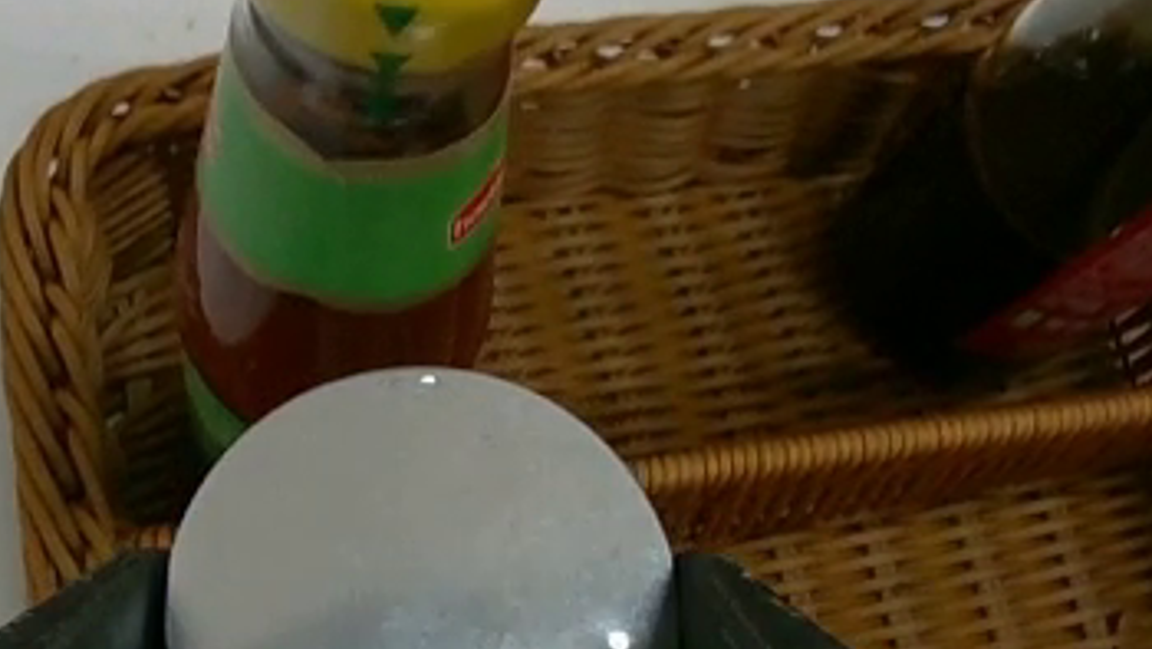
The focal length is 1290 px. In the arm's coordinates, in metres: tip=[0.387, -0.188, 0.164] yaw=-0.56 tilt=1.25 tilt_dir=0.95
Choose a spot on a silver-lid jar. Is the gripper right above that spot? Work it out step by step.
Silver-lid jar: pixel (426, 620)
Where the gripper would land: (422, 582)
Error right in the picture ~ -0.001 m
Error up in the picture ~ -0.008 m
Picture right, in the arm's axes = (cos(yaw), sin(yaw)) = (cos(-0.56), sin(-0.56)) = (0.847, -0.531)
Picture up, in the arm's axes = (-sin(yaw), cos(yaw)) = (0.531, 0.847)
Move = error right * picture right + error up * picture up = -0.001 * (0.847, -0.531) + (-0.008) * (0.531, 0.847) = (-0.005, -0.006) m
New position = tip + move = (0.387, -0.188) + (-0.005, -0.006) = (0.382, -0.194) m
Distance to move = sqrt((-0.005)**2 + (-0.006)**2) = 0.008 m
Lined up (within 0.02 m)? 0.008 < 0.02, so yes
